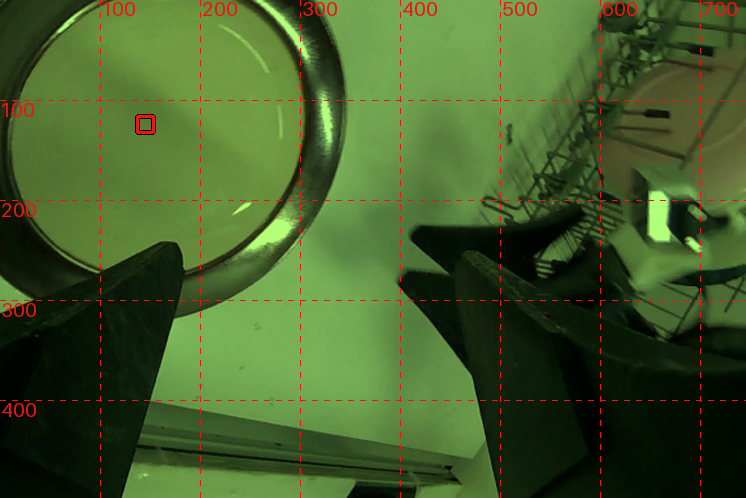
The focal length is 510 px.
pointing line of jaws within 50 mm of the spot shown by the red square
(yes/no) no
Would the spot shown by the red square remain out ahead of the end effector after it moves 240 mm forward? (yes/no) no
